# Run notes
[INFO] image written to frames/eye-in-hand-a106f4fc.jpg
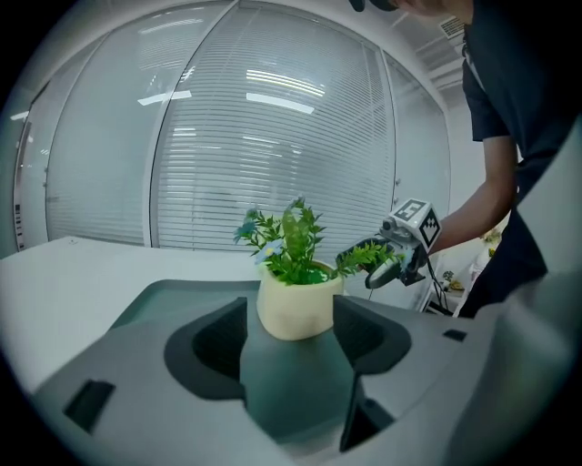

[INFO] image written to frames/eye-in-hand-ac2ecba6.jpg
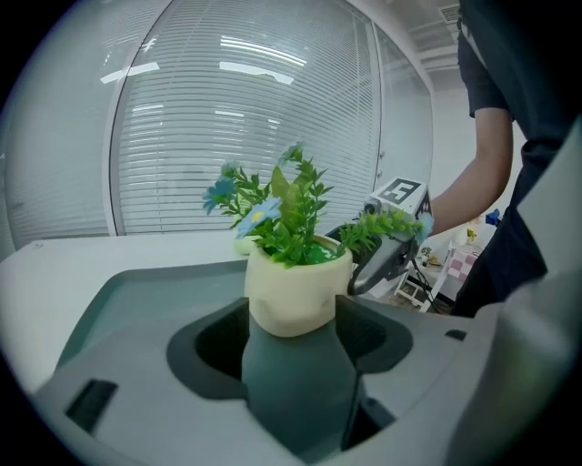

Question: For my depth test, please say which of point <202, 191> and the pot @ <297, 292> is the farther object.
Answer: Point <202, 191>

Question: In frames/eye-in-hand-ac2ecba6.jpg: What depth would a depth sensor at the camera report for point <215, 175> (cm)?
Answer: 36 centimeters

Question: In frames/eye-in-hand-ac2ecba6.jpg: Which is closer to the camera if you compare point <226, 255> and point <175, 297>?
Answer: Point <175, 297>

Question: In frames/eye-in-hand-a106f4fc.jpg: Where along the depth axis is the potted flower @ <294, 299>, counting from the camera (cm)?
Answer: 14 centimeters

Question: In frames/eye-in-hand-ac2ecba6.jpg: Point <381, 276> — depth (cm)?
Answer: 14 centimeters

